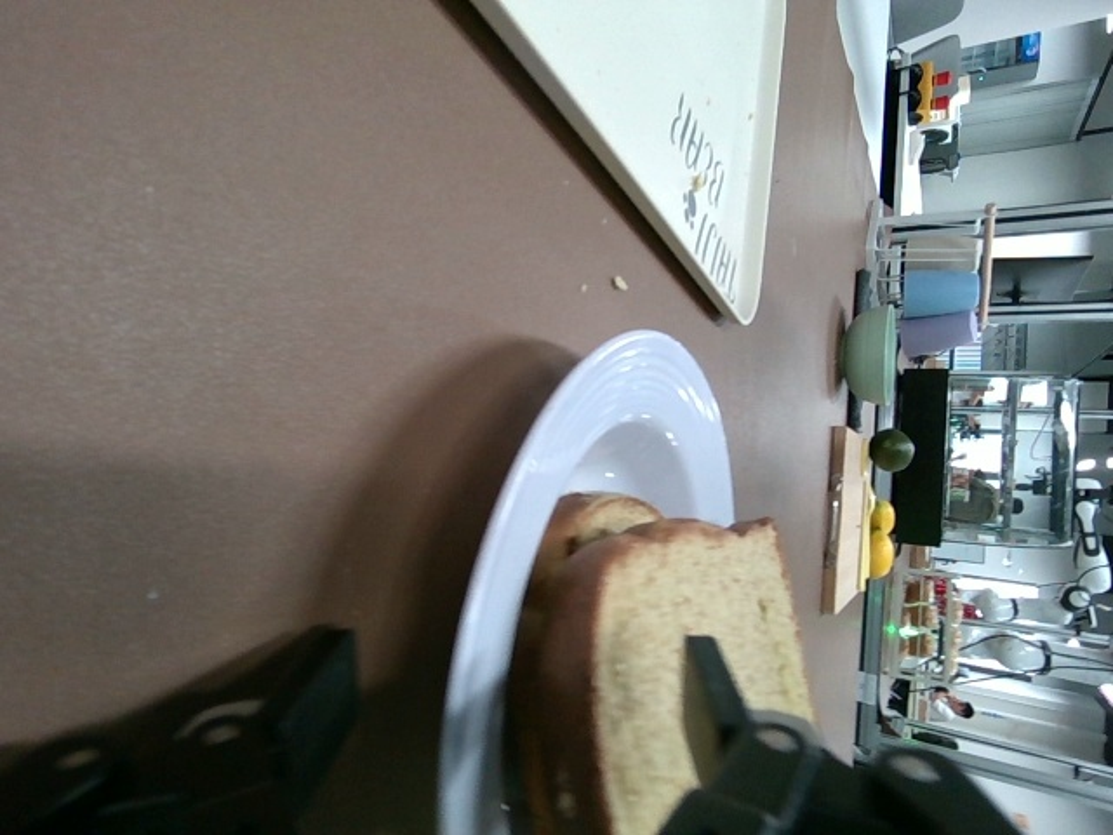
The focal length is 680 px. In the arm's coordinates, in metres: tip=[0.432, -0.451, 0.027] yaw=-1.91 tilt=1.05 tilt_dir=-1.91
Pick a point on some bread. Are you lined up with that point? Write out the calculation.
Bread: at (658, 583)
Going straight down, the gripper lands at: (498, 674)
Offset right in the picture ~ 0.051 m
Offset up in the picture ~ 0.012 m
Picture right, in the arm's axes = (cos(yaw), sin(yaw)) = (cos(-1.91), sin(-1.91)) = (-0.333, -0.943)
Picture up, in the arm's axes = (-sin(yaw), cos(yaw)) = (0.943, -0.333)
Move = offset right * picture right + offset up * picture up = 0.051 * (-0.333, -0.943) + 0.012 * (0.943, -0.333) = (-0.006, -0.052) m
Target = tip + move = (0.432, -0.451) + (-0.006, -0.052) = (0.426, -0.503) m
Distance to move = sqrt((-0.006)**2 + (-0.052)**2) = 0.052 m
Lined up (within 0.02 m)? 0.052 >= 0.02, so no
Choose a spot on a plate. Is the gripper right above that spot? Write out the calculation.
Plate: at (632, 425)
Going straight down, the gripper lands at: (498, 674)
Offset right in the picture ~ 0.089 m
Offset up in the picture ~ 0.055 m
Picture right, in the arm's axes = (cos(yaw), sin(yaw)) = (cos(-1.91), sin(-1.91)) = (-0.333, -0.943)
Picture up, in the arm's axes = (-sin(yaw), cos(yaw)) = (0.943, -0.333)
Move = offset right * picture right + offset up * picture up = 0.089 * (-0.333, -0.943) + 0.055 * (0.943, -0.333) = (0.022, -0.102) m
Target = tip + move = (0.432, -0.451) + (0.022, -0.102) = (0.454, -0.553) m
Distance to move = sqrt(0.022**2 + (-0.102)**2) = 0.104 m
Lined up (within 0.02 m)? 0.104 >= 0.02, so no
